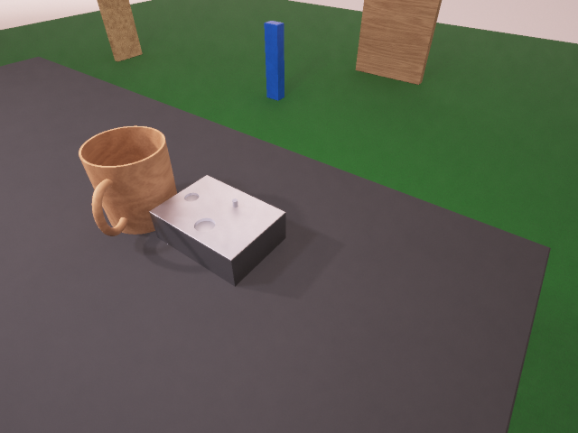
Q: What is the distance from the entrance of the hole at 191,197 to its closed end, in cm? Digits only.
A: 0.4
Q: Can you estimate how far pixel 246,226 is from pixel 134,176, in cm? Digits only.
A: 14.1
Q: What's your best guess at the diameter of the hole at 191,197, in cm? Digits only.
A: 1.8
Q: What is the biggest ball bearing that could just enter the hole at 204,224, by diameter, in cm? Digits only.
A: 2.4
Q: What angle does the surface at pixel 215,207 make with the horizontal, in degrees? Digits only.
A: 0
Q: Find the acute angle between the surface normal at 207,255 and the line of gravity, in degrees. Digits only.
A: 90
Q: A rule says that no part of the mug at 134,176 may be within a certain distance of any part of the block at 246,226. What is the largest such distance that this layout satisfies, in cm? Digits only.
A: 0.8
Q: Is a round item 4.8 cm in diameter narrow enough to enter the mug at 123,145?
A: Yes
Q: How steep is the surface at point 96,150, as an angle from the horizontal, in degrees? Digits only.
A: 89
